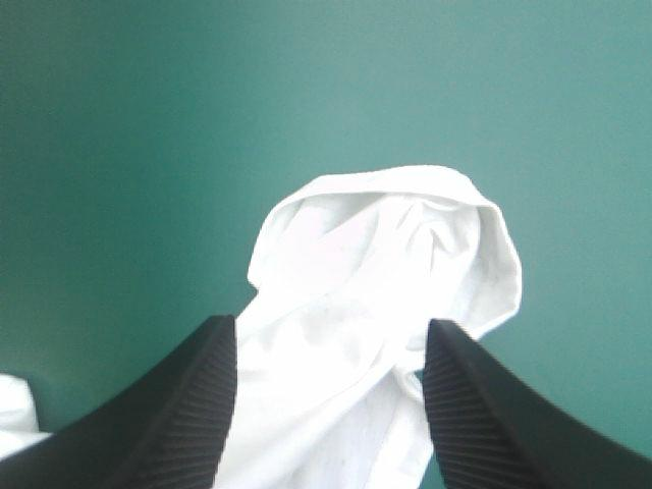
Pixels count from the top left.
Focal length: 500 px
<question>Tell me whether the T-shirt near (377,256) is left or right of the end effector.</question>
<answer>right</answer>
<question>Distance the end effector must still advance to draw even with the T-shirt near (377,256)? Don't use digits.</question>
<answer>nine centimetres</answer>
